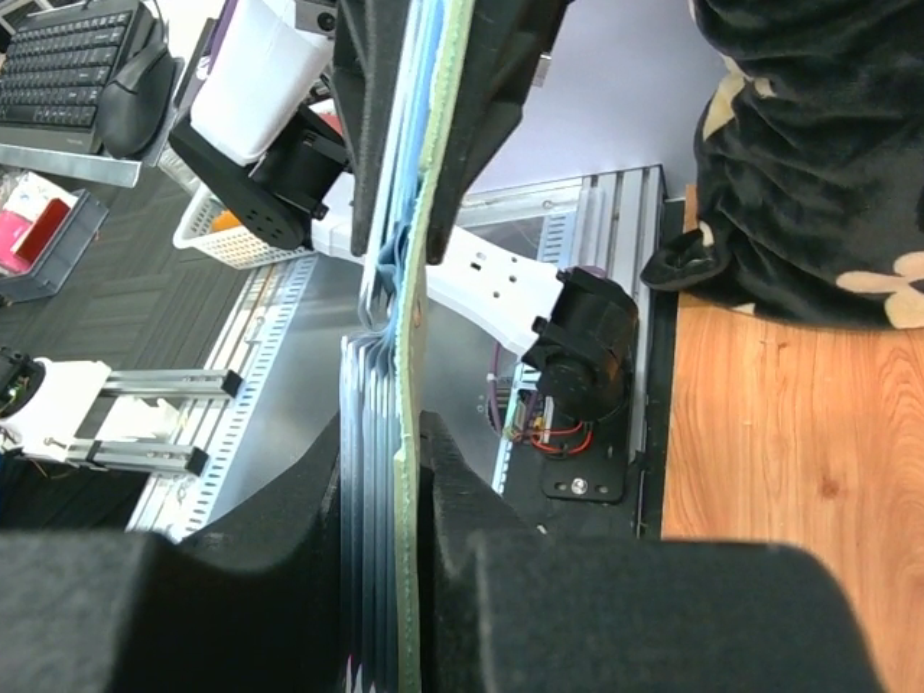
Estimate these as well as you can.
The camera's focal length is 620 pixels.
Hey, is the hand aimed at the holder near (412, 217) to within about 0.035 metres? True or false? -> False
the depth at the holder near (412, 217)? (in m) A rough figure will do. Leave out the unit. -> 0.12
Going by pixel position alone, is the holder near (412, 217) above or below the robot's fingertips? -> Above
